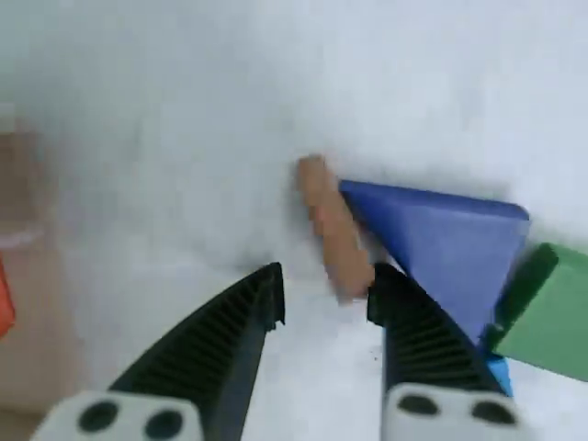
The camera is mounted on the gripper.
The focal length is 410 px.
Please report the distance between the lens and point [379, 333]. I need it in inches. 5.2 inches.
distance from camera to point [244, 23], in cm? 9.4 centimetres.
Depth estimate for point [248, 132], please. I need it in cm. 10.5 centimetres.
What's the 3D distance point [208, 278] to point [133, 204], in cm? 3.0 centimetres.
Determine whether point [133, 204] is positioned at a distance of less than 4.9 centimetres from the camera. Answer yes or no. No.
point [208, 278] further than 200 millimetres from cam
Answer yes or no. No.
